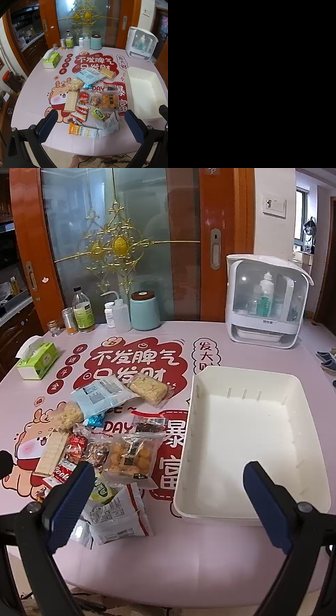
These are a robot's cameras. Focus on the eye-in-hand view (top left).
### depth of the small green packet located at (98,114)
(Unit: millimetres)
328 millimetres

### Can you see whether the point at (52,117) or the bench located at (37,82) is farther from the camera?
the bench located at (37,82)

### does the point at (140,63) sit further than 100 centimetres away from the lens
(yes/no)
no

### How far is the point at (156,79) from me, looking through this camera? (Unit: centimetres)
35.7 centimetres

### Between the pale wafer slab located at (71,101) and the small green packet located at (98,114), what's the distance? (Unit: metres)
0.147 metres

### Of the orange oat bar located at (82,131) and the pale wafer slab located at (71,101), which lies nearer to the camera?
the orange oat bar

